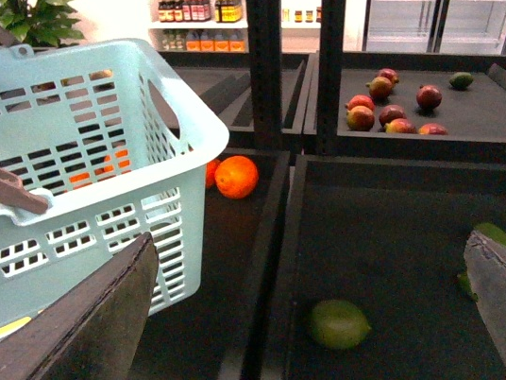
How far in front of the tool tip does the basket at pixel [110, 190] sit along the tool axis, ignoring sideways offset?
Around 11.7 cm forward.
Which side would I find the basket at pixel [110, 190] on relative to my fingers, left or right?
Easy: left.
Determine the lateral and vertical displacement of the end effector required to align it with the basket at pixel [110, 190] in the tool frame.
It's 10.9 cm left and 6.6 cm down.
